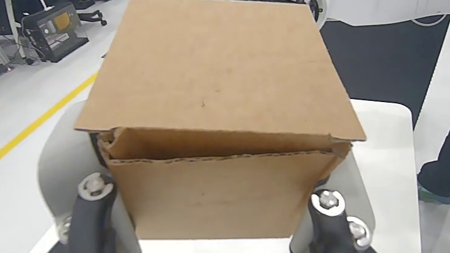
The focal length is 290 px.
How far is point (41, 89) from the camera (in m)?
2.50
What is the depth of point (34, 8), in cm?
294.4
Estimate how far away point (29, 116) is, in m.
2.18
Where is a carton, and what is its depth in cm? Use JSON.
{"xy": [211, 85], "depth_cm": 9.5}
